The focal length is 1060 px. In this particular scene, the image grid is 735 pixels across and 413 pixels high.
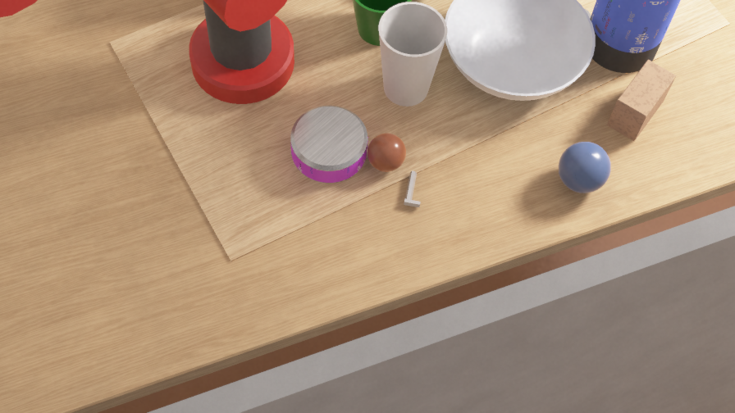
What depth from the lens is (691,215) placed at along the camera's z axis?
6.796 ft

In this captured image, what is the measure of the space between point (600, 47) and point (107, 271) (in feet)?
2.024

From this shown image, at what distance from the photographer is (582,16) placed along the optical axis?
4.078 ft

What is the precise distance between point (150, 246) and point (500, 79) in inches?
17.63

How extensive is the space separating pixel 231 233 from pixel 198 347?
0.435ft

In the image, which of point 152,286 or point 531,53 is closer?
point 152,286

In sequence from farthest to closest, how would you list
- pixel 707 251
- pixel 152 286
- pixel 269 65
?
1. pixel 269 65
2. pixel 152 286
3. pixel 707 251

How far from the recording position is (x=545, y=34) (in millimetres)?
1277

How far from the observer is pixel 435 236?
1.155 meters

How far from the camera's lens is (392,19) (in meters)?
1.172

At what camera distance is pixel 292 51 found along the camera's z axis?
1.224 meters

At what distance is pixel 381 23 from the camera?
45.26 inches

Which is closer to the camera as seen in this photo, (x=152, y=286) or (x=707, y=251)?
(x=707, y=251)

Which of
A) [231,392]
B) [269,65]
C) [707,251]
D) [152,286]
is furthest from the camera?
[269,65]

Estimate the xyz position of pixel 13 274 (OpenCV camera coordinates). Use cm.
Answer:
(-37.1, 7.1, 111.6)

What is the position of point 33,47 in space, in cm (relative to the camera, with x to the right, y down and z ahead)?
(-39.4, -18.7, 125.5)

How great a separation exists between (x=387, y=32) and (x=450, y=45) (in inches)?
3.46

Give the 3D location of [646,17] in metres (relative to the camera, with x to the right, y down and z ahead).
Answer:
(0.308, -0.209, 1.175)

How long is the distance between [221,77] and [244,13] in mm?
127

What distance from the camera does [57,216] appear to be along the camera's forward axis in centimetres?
115.0

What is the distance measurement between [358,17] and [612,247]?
0.973 m

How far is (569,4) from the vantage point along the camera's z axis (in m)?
1.254
